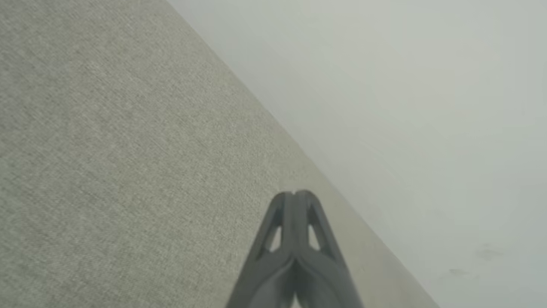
**Question:** Pixel (123, 116) and pixel (12, 114): which is further from the camera? Answer in a sentence.
**Answer:** Pixel (123, 116) is further.

**Question:** depth of pixel (171, 88)
Tell me briefly.
**Answer:** Maybe 29.3 centimeters.

**Question:** Let me know the depth of pixel (439, 217). Tell me briefly.
**Answer:** 75.6 centimeters from the camera.

**Question:** distance pixel (70, 251) and pixel (171, 88)
Tell me briefly.
**Answer:** Straight line: 15.4 centimeters.

**Question:** I want to know how far pixel (70, 251) is from the camera. Answer in a sentence.
**Answer:** It's roughly 17.0 centimeters from the lens.

**Question:** So how far is pixel (12, 114) from pixel (129, 190)? Answer in a sentence.
**Answer:** I'd say 6.4 centimeters.

